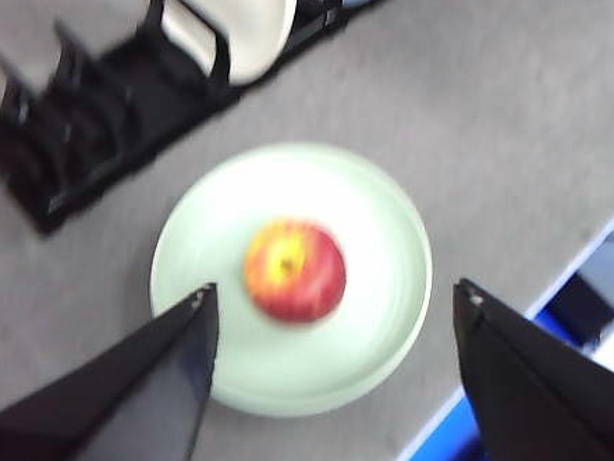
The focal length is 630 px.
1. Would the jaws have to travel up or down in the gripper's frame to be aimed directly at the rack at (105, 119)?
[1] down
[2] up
1
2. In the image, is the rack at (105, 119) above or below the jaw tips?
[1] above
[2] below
1
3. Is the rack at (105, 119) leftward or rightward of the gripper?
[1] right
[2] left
2
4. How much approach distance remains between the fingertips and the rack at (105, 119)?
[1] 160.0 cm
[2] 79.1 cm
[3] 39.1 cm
3
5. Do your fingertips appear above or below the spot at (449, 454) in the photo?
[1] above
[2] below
1
